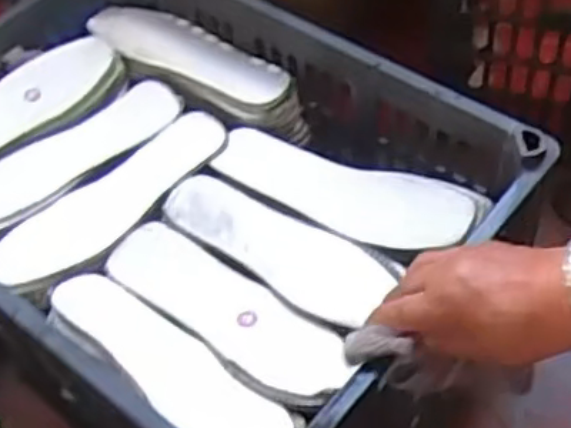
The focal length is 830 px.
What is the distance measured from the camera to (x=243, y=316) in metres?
0.61

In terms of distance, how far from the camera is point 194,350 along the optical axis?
1.990ft

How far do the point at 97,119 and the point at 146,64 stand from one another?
3.08 inches

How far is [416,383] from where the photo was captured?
0.51 m

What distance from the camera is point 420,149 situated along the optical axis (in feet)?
2.38

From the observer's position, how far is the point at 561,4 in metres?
0.79

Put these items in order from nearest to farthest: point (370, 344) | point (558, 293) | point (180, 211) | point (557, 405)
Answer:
1. point (558, 293)
2. point (370, 344)
3. point (180, 211)
4. point (557, 405)

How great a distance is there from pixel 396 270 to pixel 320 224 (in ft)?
0.25

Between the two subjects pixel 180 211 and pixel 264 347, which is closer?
pixel 264 347

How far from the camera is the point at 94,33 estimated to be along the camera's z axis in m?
0.82

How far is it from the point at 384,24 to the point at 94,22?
14.03 inches

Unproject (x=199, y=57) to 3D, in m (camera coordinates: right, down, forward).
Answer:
(-0.082, -0.148, 0.798)

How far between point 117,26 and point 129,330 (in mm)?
344

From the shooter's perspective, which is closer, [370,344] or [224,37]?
[370,344]

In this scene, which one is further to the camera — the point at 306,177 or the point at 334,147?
the point at 334,147

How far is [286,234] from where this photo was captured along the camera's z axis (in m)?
0.67

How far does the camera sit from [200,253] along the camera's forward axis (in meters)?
0.67

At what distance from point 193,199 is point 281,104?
0.411 feet

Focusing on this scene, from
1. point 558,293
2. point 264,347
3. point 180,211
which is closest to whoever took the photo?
point 558,293

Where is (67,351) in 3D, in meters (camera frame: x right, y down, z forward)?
(-0.142, 0.090, 0.540)

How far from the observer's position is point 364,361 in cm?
49.9

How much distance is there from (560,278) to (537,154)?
0.557 feet

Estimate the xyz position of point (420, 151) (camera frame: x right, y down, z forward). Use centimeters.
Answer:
(11.8, -5.4, 72.7)
